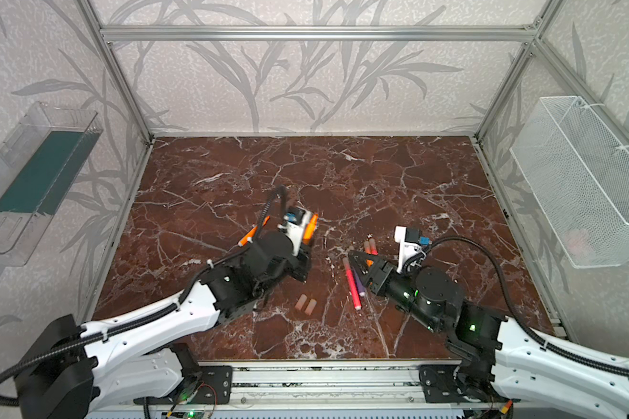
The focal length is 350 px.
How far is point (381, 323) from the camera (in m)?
0.841
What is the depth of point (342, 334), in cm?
82.2
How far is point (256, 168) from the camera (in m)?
1.145
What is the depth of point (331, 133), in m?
1.264
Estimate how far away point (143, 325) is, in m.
0.469
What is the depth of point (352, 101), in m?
1.185
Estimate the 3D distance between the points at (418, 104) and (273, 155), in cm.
52.3
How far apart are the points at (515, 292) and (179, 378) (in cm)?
80.6
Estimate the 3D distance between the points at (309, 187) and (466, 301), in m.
0.574
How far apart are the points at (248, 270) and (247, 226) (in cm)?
42.3
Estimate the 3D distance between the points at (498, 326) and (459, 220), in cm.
49.4
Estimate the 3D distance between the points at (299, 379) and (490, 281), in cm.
54.1
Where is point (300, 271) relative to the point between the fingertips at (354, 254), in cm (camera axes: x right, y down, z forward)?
-11.4, 1.9, -5.6
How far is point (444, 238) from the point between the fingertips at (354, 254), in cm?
18.4
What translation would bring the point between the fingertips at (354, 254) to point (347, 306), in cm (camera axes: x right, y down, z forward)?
0.2, 15.8, 11.7
